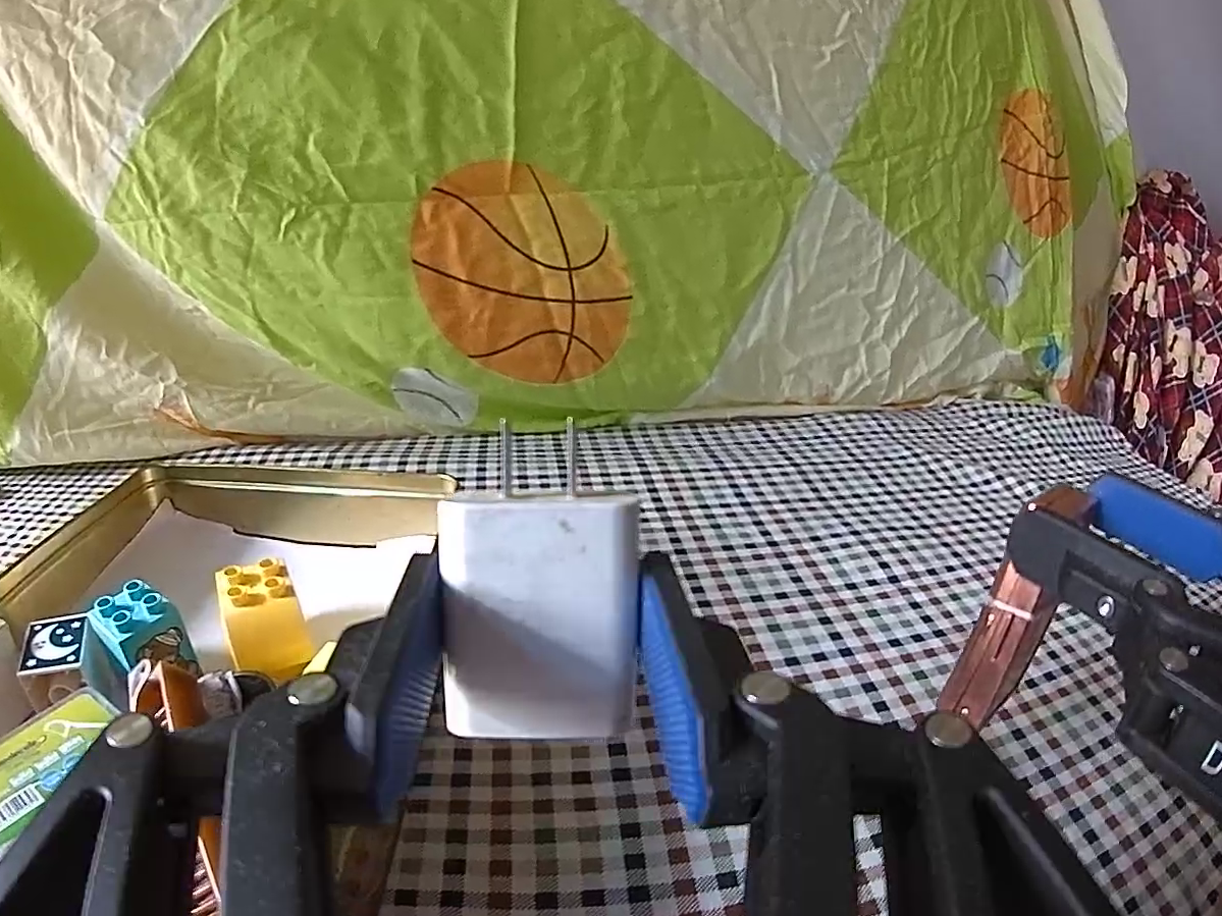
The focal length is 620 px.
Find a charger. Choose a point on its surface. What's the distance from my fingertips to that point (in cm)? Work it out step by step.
Where the fingertips would meet: pixel (536, 575), depth ≈ 13.1 cm
Charger: pixel (541, 574), depth ≈ 10.9 cm
Ahead = object depth - fingertip depth = 10.9 - 13.1 = -2.2 cm
Right of the fingertips ≈ 0.1 cm
Down from the fingertips ≈ -0.6 cm
Total distance = sqrt(ahead^2 + right^2 + down^2) = sqrt((-2.2)^2 + 0.1^2 + (-0.6)^2) = 2.3 cm
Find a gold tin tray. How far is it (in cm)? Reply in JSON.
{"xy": [76, 564], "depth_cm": 24.0}
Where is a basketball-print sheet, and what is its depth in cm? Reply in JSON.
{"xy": [235, 77], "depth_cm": 33.9}
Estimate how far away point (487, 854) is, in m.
0.158
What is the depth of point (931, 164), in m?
0.442
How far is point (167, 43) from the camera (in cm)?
31.8
